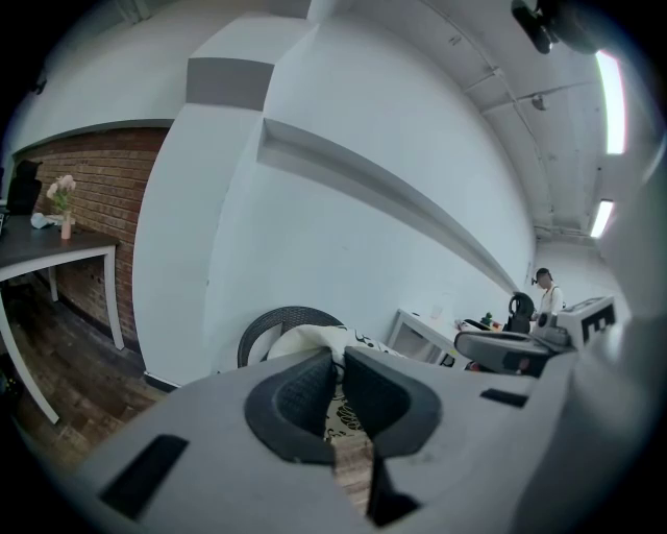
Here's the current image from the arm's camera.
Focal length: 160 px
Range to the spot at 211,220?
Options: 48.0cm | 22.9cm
48.0cm
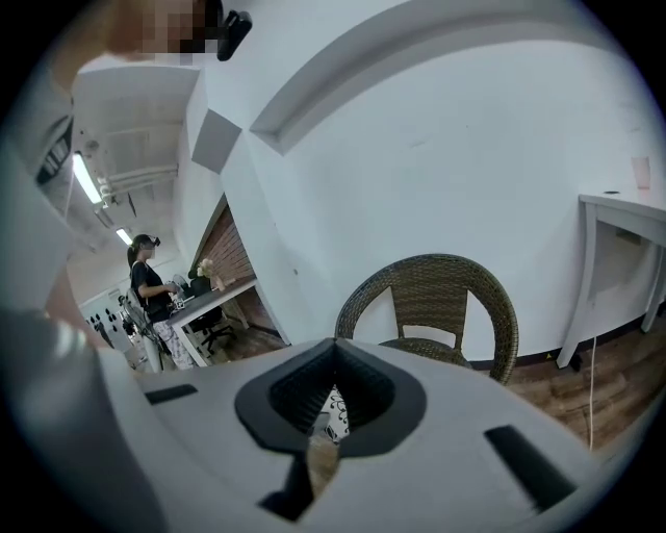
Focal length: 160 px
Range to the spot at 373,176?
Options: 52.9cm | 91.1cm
52.9cm
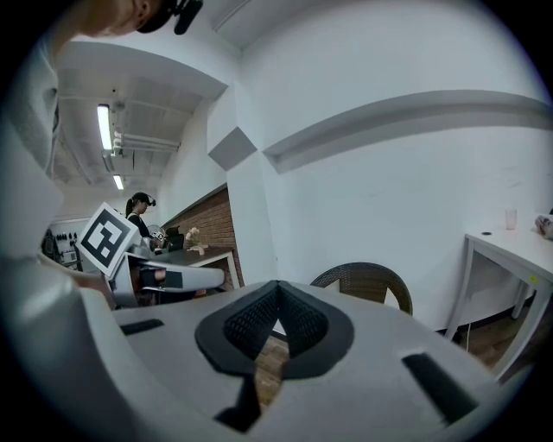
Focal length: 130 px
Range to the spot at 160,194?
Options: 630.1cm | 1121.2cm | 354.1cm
354.1cm
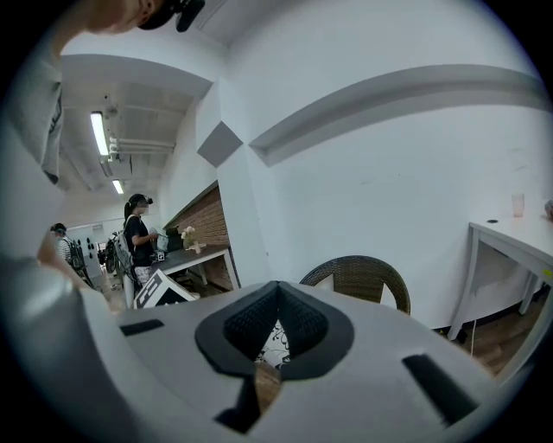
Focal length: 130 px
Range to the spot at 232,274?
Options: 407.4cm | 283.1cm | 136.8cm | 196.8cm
136.8cm
